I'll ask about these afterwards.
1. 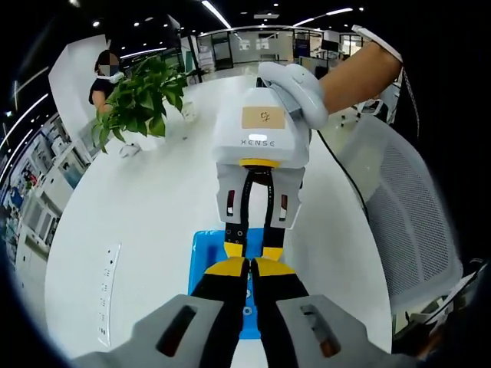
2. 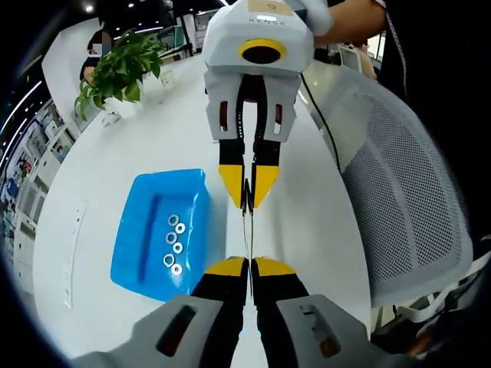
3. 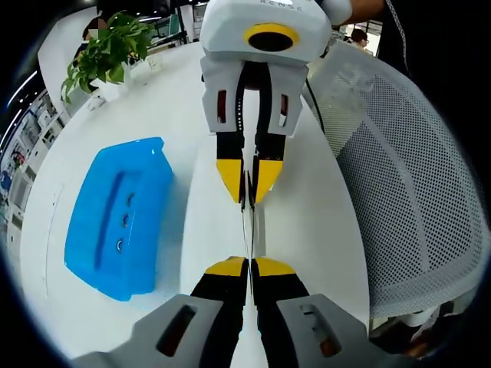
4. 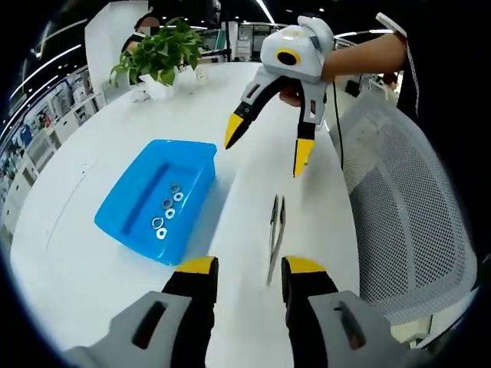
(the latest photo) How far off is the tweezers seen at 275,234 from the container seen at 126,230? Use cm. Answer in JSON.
{"answer_cm": 20.6}
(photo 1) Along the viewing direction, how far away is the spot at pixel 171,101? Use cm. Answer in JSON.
{"answer_cm": 44.6}
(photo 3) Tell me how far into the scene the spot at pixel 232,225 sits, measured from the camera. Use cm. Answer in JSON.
{"answer_cm": 15.9}
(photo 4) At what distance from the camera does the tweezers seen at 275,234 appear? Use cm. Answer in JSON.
{"answer_cm": 19.4}
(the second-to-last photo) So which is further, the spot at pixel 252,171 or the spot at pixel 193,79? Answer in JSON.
{"answer": "spot at pixel 193,79"}
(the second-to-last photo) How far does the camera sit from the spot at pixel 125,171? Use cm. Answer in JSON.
{"answer_cm": 19.0}
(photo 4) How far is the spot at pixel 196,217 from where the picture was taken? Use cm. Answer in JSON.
{"answer_cm": 20.0}
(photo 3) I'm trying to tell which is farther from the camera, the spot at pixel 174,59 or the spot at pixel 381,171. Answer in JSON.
{"answer": "spot at pixel 174,59"}
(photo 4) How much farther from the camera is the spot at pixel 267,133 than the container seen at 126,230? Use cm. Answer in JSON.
{"answer_cm": 16.9}
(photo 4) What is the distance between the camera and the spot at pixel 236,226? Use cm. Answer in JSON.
{"answer_cm": 19.8}
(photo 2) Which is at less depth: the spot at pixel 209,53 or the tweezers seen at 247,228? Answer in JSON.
{"answer": "spot at pixel 209,53"}
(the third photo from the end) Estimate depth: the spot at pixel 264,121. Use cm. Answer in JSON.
{"answer_cm": 13.4}
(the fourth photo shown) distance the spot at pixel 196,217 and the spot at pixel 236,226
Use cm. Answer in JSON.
{"answer_cm": 5.2}
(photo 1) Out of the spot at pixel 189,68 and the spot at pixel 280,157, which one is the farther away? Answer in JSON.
{"answer": "spot at pixel 189,68"}
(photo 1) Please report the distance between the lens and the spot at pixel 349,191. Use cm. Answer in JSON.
{"answer_cm": 32.9}
